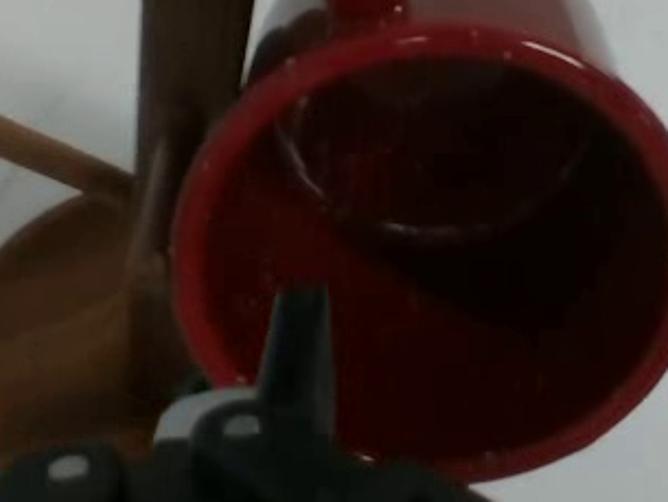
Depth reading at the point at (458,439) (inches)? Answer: about 11.2 in
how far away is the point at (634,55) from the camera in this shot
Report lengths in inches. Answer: about 23.5 in
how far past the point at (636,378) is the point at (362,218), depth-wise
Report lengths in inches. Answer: about 2.4 in
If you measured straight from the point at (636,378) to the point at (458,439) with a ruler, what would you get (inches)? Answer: about 1.6 in
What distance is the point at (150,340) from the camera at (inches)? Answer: about 15.8 in
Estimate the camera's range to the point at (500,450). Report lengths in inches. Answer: about 10.9 in
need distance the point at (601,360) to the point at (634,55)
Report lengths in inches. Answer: about 13.7 in
